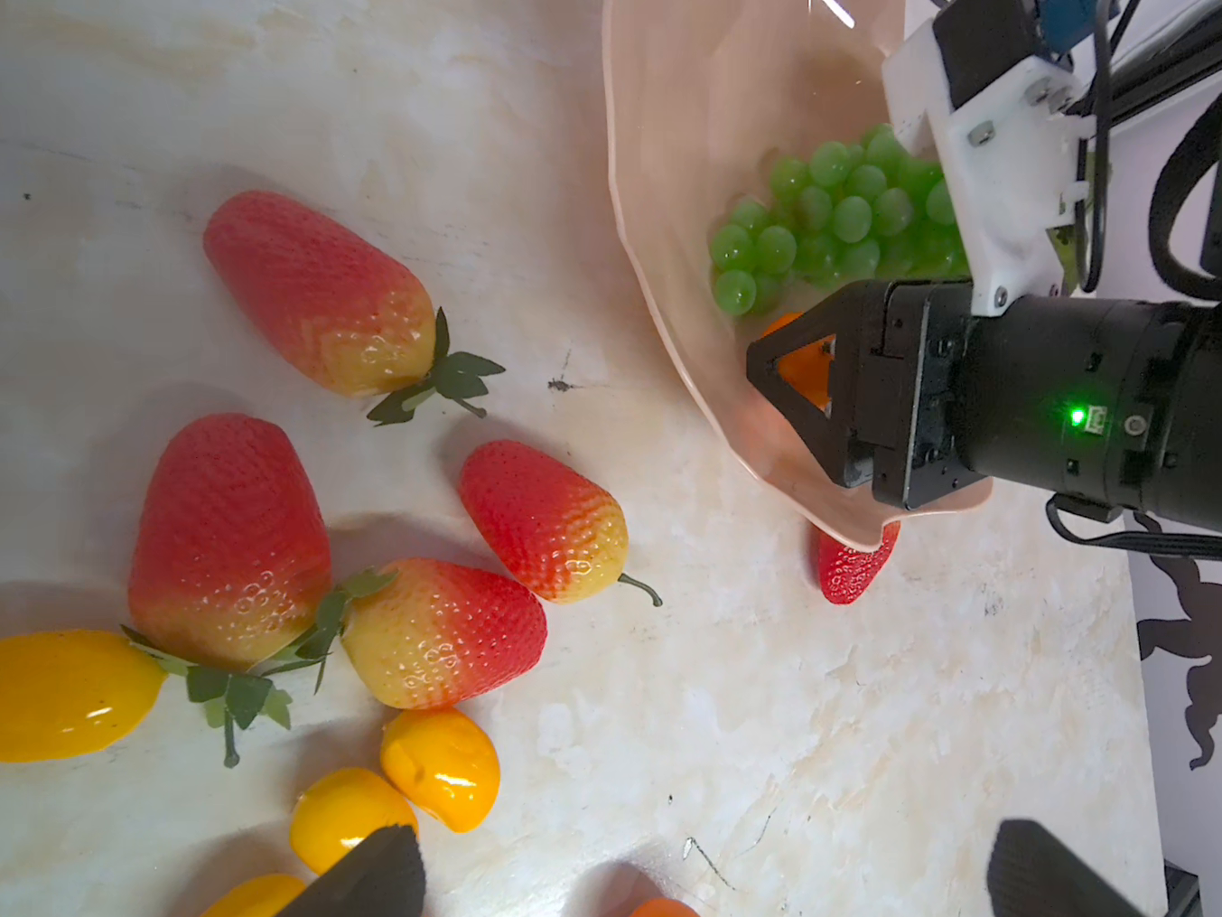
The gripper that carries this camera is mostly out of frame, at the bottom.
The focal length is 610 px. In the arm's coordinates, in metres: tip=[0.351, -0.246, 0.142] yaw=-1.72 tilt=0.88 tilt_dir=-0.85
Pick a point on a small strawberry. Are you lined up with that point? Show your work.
Small strawberry: at (340, 306)
Spot straight below the gripper: (475, 755)
Error right in the picture ≈ -0.045 m
Error up in the picture ≈ 0.113 m
Picture right, in the arm's axes = (cos(yaw), sin(yaw)) = (cos(-1.72), sin(-1.72)) = (-0.149, -0.989)
Picture up, in the arm's axes = (-sin(yaw), cos(yaw)) = (0.989, -0.149)
Move = error right · picture right + error up · picture up = -0.045 · (-0.149, -0.989) + 0.113 · (0.989, -0.149) = (0.118, 0.028) m
New position = tip + move = (0.351, -0.246) + (0.118, 0.028) = (0.469, -0.218) m
Length of the move = √(0.118² + 0.028²) = 0.121 m
Lined up (within 0.02 m)? 0.121 ≥ 0.02, so no
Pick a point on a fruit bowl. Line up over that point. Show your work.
Fruit bowl: at (736, 80)
Spot straight below the gripper: (475, 755)
Error right in the picture ≈ 0.099 m
Error up in the picture ≈ 0.260 m
Picture right, in the arm's axes = (cos(yaw), sin(yaw)) = (cos(-1.72), sin(-1.72)) = (-0.149, -0.989)
Picture up, in the arm's axes = (-sin(yaw), cos(yaw)) = (0.989, -0.149)
Move = error right · picture right + error up · picture up = 0.099 · (-0.149, -0.989) + 0.260 · (0.989, -0.149) = (0.242, -0.137) m
New position = tip + move = (0.351, -0.246) + (0.242, -0.137) = (0.593, -0.383) m
Length of the move = √(0.242² + (-0.137)²) = 0.278 m
Lined up already (within 0.02 m)? 0.278 ≥ 0.02, so no
